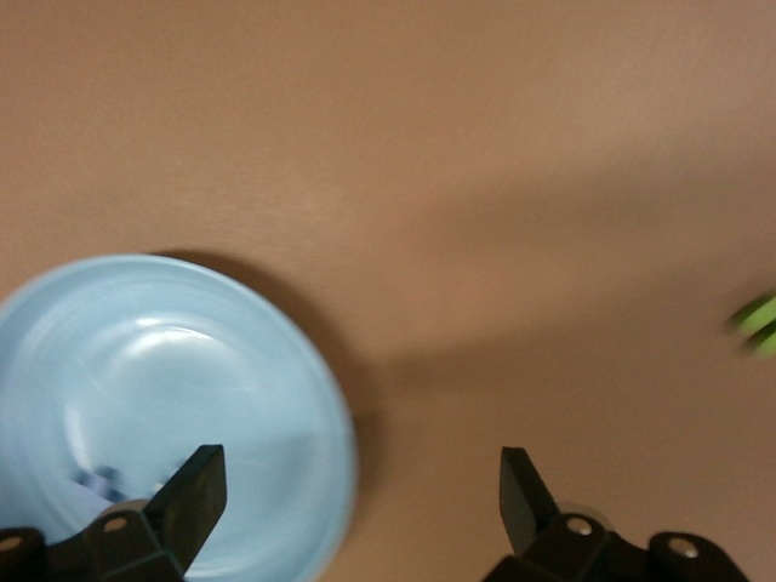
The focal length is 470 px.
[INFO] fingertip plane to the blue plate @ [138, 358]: 8 centimeters
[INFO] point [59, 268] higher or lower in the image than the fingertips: higher
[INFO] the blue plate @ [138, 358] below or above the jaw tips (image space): above
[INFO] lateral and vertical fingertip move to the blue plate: left 12 centimeters, up 2 centimeters
